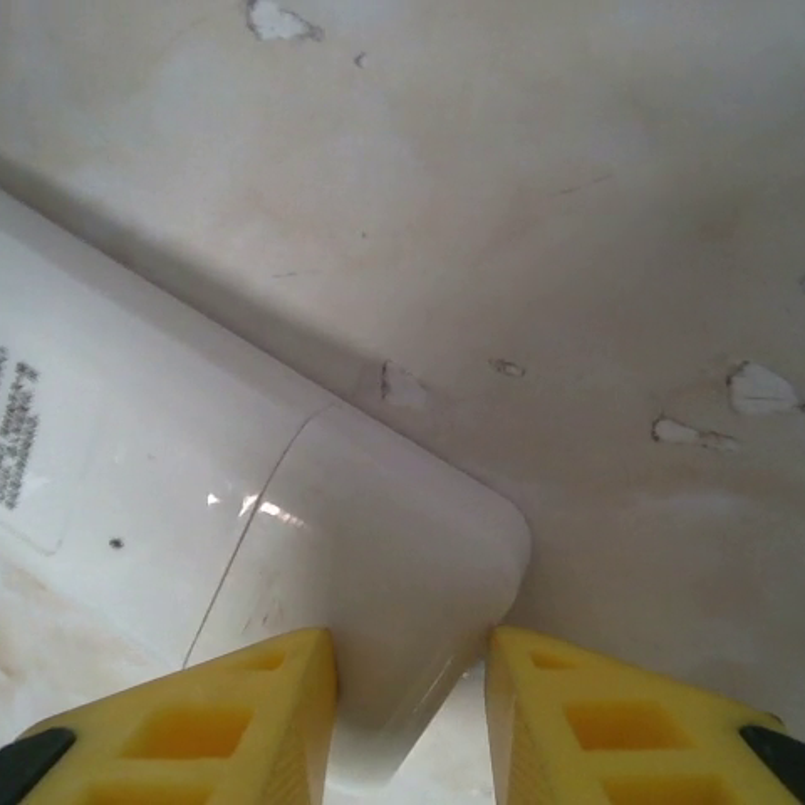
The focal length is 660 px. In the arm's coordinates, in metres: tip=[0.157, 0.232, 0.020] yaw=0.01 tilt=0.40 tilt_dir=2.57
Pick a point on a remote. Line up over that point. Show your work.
Remote: pixel (119, 453)
Going straight down, the gripper lands at: (408, 658)
Error right in the picture: about -0.042 m
Error up in the picture: about 0.027 m
Picture right, in the arm's axes = (cos(yaw), sin(yaw)) = (cos(0.01), sin(0.01)) = (1.000, 0.010)
Picture up, in the arm's axes = (-sin(yaw), cos(yaw)) = (-0.010, 1.000)
Move = error right * picture right + error up * picture up = -0.042 * (1.000, 0.010) + 0.027 * (-0.010, 1.000) = (-0.042, 0.027) m
Target = tip + move = (0.157, 0.232) + (-0.042, 0.027) = (0.115, 0.259) m
Length of the move = sqrt((-0.042)^2 + 0.027^2) = 0.050 m
Lined up before the move (within 0.02 m)? 0.050 >= 0.02, so no
